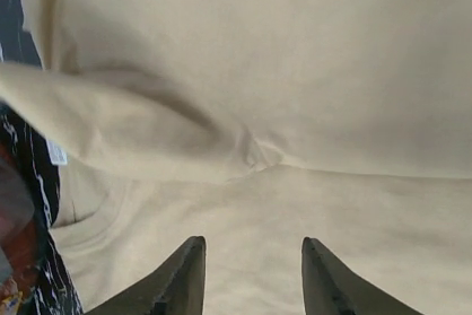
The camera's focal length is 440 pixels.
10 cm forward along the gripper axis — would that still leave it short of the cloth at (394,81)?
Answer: no
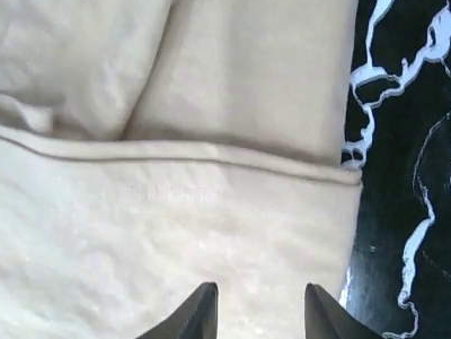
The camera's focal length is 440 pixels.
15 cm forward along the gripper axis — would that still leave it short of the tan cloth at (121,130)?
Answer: no
